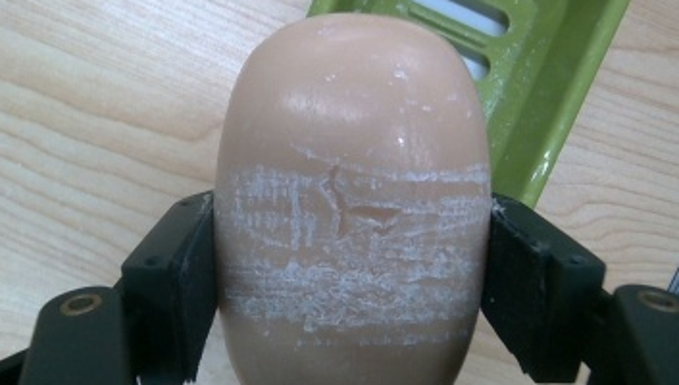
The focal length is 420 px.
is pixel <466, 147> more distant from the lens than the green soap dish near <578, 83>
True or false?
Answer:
false
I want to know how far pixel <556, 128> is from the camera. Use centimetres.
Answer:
approximately 13.8 cm
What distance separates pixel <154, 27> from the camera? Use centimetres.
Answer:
approximately 16.3 cm
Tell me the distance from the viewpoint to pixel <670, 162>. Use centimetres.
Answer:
approximately 18.0 cm
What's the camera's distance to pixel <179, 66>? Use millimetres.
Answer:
approximately 164 mm
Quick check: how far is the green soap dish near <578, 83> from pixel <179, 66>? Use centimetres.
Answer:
approximately 14.2 cm
